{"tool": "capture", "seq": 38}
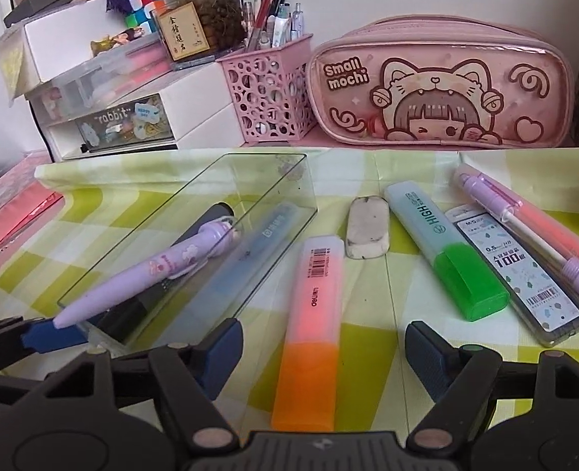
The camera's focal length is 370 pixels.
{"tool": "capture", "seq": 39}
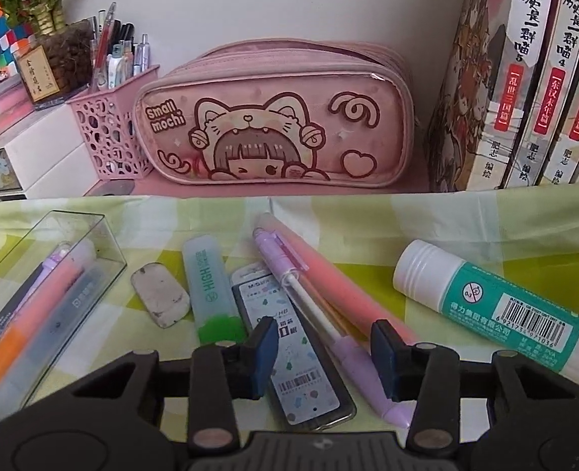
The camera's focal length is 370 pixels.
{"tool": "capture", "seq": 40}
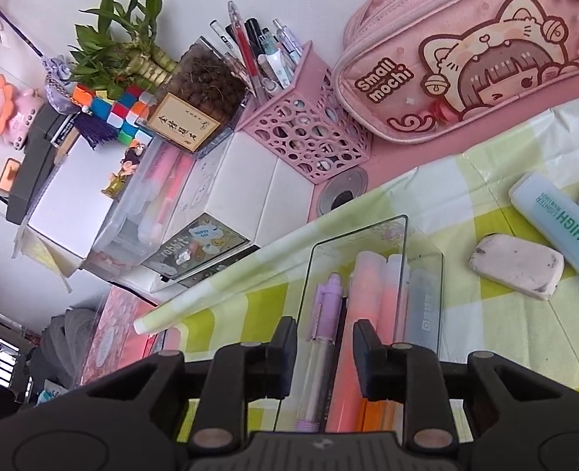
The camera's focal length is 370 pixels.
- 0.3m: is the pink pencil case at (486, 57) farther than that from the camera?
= no
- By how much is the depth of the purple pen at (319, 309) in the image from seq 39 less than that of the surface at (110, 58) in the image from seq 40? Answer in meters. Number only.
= 0.107
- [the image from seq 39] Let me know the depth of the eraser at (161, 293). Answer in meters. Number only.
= 0.213
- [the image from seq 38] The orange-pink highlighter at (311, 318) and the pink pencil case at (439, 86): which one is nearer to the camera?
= orange-pink highlighter
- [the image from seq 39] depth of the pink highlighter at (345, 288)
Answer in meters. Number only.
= 0.186
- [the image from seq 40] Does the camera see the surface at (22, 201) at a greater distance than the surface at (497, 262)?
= yes
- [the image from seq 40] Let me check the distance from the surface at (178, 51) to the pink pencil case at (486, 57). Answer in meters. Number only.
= 0.285
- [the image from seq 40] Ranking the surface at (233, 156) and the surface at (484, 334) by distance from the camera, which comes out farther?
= surface at (233, 156)
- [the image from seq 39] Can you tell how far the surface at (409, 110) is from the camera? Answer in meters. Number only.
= 0.239
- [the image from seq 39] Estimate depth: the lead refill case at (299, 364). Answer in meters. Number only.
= 0.167
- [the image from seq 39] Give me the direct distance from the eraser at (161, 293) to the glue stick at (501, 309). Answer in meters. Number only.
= 0.183
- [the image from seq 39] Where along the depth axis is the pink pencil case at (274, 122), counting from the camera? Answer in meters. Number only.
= 0.263
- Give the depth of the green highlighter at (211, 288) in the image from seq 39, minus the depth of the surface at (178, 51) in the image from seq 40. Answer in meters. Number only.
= -0.131
